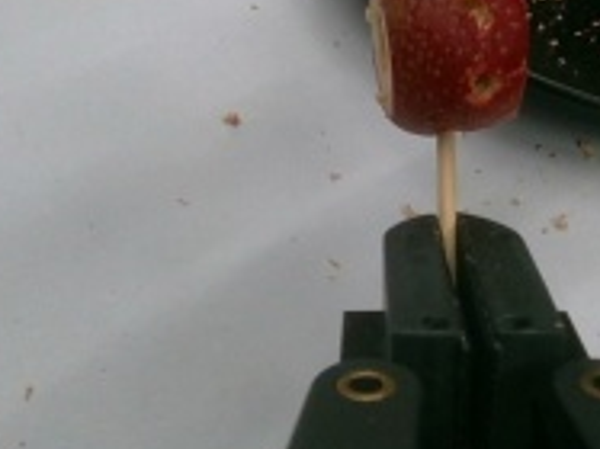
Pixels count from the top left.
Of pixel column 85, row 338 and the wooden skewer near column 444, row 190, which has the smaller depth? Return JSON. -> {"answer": "wooden skewer near column 444, row 190"}
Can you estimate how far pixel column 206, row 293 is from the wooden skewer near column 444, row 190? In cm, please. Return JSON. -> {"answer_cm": 7.2}
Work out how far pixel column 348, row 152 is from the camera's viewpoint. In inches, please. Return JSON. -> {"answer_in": 7.2}
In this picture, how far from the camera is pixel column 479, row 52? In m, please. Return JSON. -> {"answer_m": 0.088}
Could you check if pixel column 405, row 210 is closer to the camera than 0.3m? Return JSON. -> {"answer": true}
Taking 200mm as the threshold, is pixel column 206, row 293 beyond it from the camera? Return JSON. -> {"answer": false}
